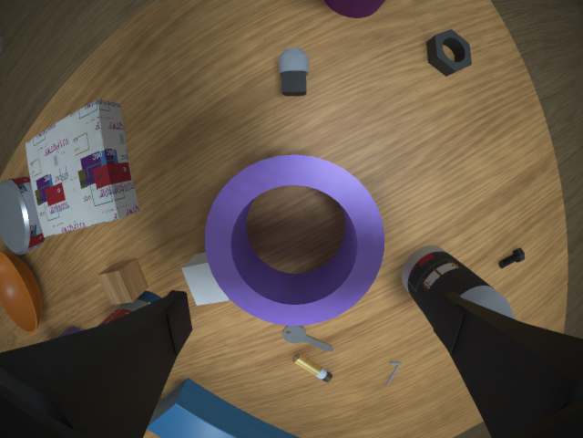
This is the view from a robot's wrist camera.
The block at x=202, y=281 on the left side of the tool? Return a boolean. Answer: true
How far apart sideways are the gripper tips and the roll of tape at x=276, y=286, and in what direction (inches)? Answer: left: 0.9 inches
In this wrist-cam shot, is the nut at x=456, y=49 on the left or the right side of the fingers? Answer: right
What forward distance along the tool axis separates the fingertips from the cube at x=123, y=282 (inches)? Answer: 3.3 inches
How far forward of the tool tip is the plug at x=293, y=71, along the tool axis (inches)? Answer: 3.6 inches
What lateral offset separates the cube at x=123, y=282 from the gripper's fingertips (inches)? Answer: left: 6.0 inches
How far sideways must you move the gripper to be aligned with the key at x=301, y=336 (inches)? Answer: left: 0.1 inches
Along the gripper's pointing direction, how far is the fingertip plane from the hex key at x=395, y=370 (inches)? Answer: 4.3 inches
